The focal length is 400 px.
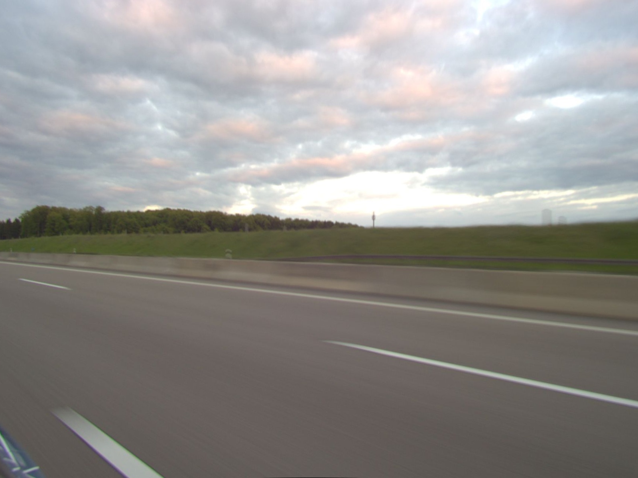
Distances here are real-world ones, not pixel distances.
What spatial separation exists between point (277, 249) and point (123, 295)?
34.8m

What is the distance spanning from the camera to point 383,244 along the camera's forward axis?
38171 millimetres

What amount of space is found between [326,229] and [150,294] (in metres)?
35.6

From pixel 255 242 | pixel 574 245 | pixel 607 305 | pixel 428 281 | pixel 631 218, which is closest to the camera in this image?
pixel 607 305

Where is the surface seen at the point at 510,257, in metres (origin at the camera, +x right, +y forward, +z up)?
(14.09, 29.44, -1.34)

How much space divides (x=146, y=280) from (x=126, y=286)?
7.87ft

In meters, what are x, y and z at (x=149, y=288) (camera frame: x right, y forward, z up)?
(-5.99, 13.96, -1.69)

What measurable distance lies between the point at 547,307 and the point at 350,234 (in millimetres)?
34436

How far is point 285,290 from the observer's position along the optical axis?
1278cm

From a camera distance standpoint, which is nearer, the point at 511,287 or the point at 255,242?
the point at 511,287

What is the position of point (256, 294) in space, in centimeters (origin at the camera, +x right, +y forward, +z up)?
(-187, 1184, -160)

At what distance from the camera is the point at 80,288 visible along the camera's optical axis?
13979 mm

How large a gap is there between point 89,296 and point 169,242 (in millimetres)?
57748

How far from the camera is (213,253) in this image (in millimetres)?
53424

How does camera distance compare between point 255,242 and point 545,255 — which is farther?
point 255,242

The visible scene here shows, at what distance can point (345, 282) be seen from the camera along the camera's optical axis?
39.1ft

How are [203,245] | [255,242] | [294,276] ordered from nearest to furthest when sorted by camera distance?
[294,276] < [255,242] < [203,245]

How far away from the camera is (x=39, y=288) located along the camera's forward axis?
1390cm

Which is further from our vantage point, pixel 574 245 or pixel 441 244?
pixel 441 244

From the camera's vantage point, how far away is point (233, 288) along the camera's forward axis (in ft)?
44.0

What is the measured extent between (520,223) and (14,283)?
110ft

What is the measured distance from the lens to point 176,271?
18186 millimetres

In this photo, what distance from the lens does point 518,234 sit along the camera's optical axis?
103 feet
